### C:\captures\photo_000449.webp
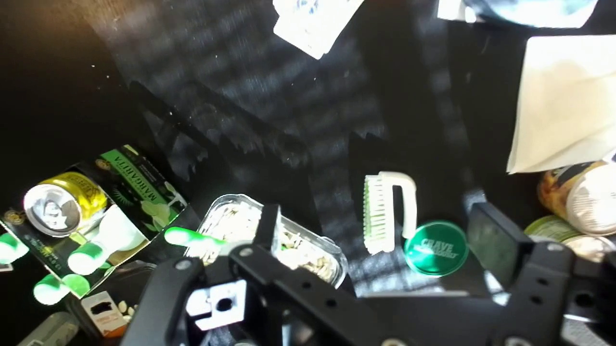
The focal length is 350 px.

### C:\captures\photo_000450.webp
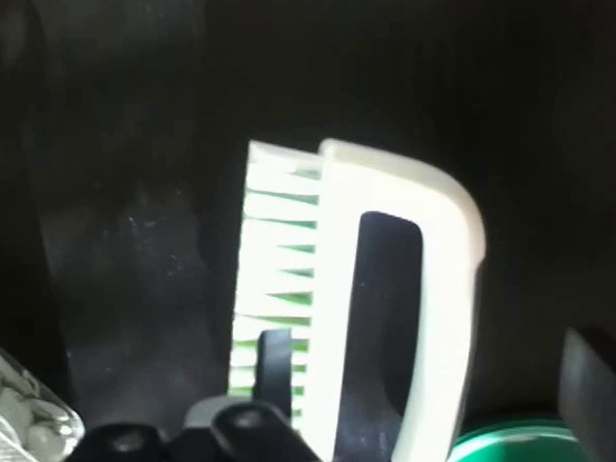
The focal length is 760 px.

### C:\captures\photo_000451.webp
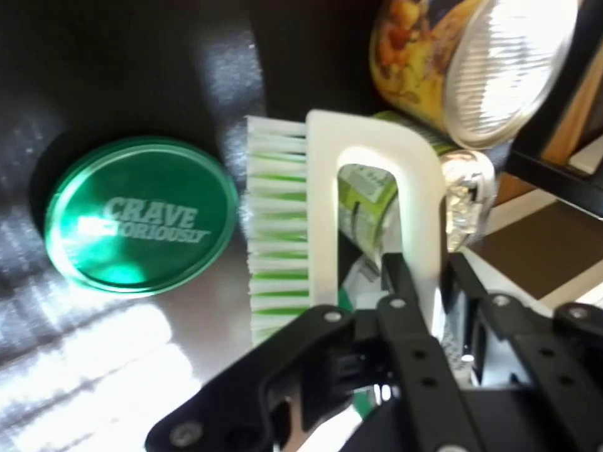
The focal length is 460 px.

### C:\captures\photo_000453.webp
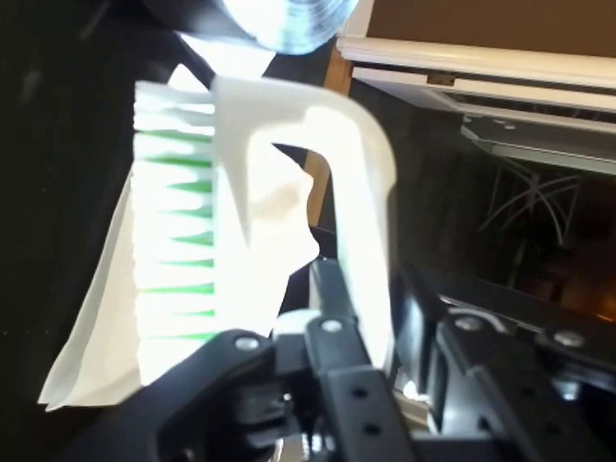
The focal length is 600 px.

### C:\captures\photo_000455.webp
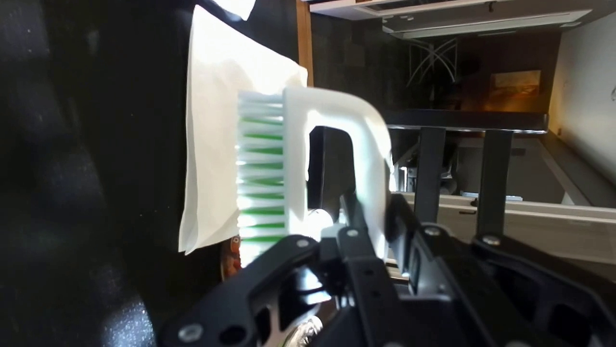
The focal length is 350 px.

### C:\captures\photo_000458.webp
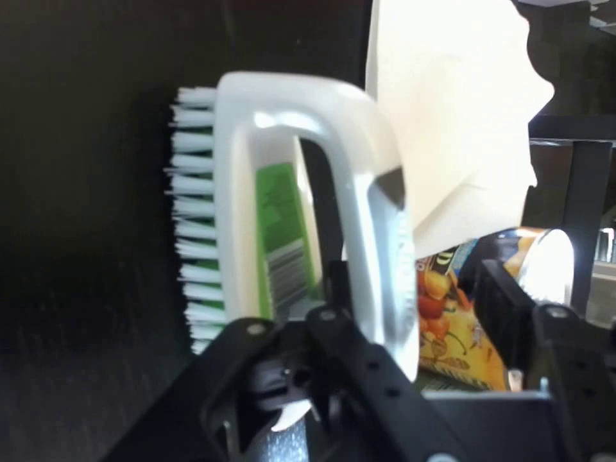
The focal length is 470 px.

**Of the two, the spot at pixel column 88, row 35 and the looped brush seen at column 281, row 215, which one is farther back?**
The looped brush seen at column 281, row 215

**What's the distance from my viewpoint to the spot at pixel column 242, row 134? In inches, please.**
5.1 in

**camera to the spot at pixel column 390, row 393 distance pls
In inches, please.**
3.4 in

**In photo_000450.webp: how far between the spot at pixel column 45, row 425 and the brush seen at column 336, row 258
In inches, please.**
4.3 in

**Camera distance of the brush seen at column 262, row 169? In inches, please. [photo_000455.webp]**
6.2 in

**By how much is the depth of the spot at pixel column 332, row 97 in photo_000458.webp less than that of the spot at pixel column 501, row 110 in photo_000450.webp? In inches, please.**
3.3 in

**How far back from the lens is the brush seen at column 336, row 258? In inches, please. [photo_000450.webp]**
7.4 in

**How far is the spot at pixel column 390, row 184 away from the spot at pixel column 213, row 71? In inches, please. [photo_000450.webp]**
2.4 in

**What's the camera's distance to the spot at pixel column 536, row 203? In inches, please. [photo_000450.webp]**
8.4 in

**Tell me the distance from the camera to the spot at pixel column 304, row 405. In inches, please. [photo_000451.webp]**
4.4 in

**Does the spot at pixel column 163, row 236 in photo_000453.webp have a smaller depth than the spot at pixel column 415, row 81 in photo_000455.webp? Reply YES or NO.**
YES

